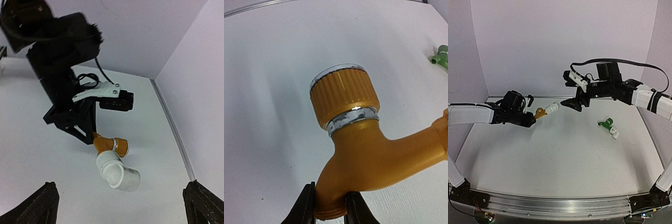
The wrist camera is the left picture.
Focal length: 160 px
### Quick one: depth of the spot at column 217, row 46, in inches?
Roughly 18.3in.

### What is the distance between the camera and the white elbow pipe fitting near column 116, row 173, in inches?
Roughly 7.8in.

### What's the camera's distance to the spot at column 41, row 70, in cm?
Roughly 22.9cm.

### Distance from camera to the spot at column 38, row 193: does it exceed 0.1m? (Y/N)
N.

